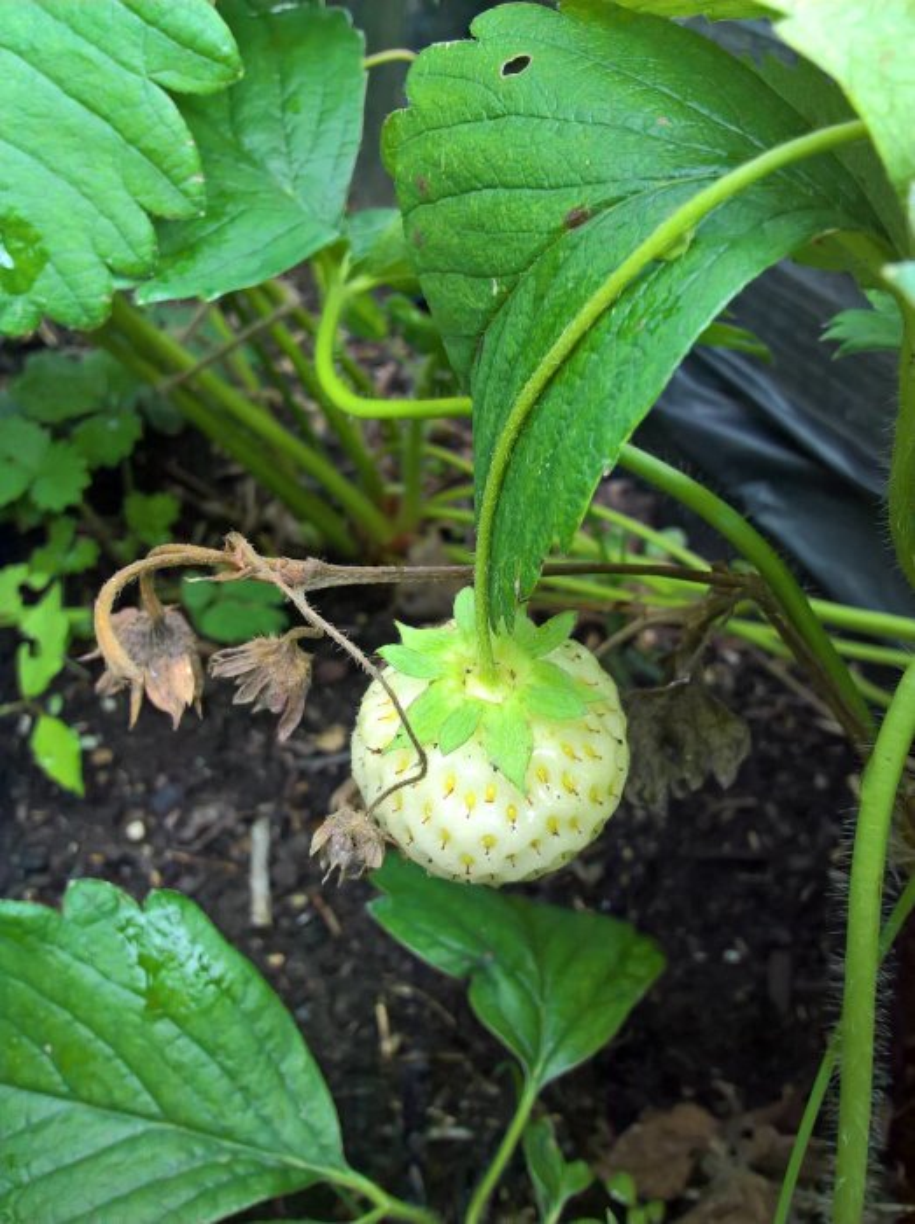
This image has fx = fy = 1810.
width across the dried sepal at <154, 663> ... 0.012 metres
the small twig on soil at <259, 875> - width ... 0.003 metres
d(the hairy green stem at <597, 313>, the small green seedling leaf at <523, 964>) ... 0.123 metres
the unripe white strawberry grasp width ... 0.030 metres
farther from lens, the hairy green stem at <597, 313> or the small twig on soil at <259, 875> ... The small twig on soil
